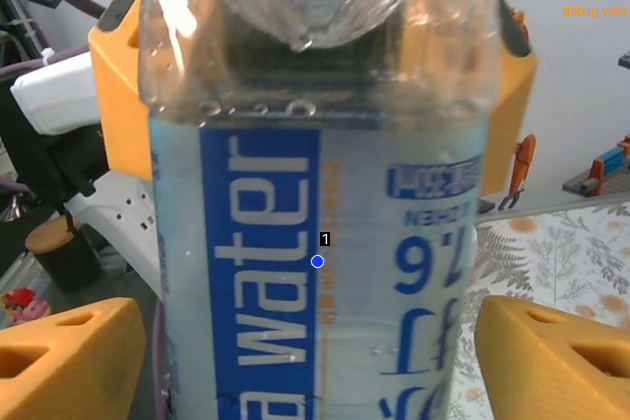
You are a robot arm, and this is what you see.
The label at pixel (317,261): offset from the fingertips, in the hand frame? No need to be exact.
right 0 centimetres, up 3 centimetres and back 2 centimetres

